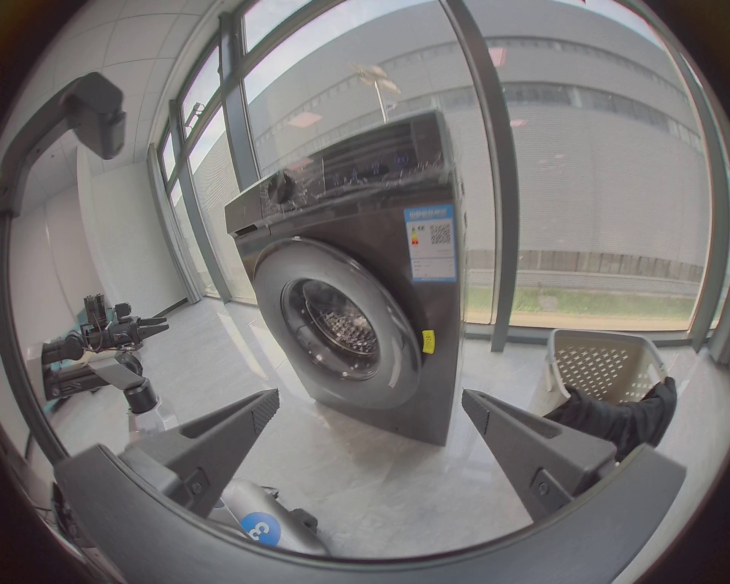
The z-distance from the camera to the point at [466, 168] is 66 cm.
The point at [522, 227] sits 67 cm from the camera.
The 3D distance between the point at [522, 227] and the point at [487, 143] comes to 37 cm.
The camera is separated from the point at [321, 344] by 59 cm.
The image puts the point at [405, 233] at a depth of 27 cm.
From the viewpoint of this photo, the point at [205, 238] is 199 cm away.
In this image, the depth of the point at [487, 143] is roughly 58 cm.
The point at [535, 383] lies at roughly 60 cm from the camera.
